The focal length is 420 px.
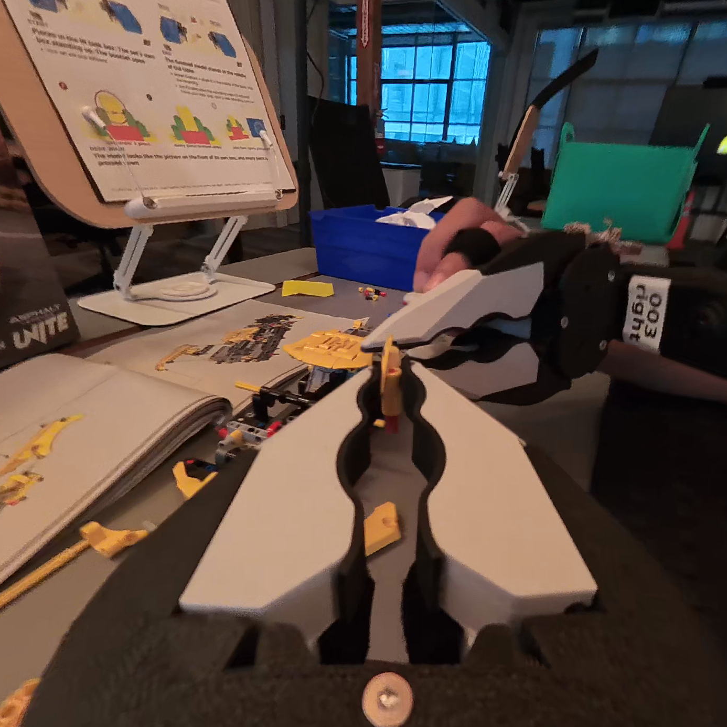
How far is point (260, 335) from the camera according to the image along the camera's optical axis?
51.4 centimetres

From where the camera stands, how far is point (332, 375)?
1.101 ft

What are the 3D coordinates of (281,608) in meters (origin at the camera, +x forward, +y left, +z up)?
(0.061, 0.012, -0.037)

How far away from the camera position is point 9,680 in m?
0.172

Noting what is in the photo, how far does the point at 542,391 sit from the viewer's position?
0.236m

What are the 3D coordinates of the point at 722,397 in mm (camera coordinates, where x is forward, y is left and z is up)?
(329, -304, -31)

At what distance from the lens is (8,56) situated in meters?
0.421

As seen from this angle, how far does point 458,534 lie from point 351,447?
3.4cm

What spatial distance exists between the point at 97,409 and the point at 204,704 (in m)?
0.339

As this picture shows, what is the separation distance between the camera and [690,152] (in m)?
1.201

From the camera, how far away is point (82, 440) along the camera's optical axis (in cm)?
30.1

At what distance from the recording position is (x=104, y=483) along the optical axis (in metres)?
0.256

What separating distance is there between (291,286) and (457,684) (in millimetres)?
680

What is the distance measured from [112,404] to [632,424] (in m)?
0.405

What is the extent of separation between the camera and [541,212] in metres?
2.803

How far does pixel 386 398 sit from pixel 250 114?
0.612m

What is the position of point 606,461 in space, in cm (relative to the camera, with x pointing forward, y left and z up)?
(27.6, -17.2, -7.1)
